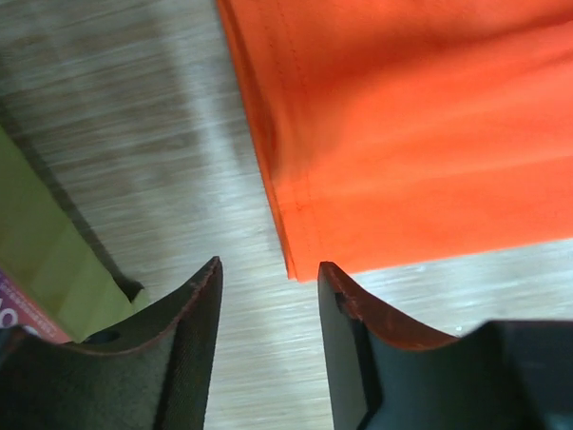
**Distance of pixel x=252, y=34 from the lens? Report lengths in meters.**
~0.14 m.

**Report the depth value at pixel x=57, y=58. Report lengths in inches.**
~6 in.

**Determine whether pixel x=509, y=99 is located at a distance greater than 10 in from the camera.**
No.

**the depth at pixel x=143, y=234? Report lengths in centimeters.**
~20 cm.

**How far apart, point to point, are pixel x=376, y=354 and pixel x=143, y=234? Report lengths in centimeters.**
~16 cm.

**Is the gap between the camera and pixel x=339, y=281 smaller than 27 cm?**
Yes.

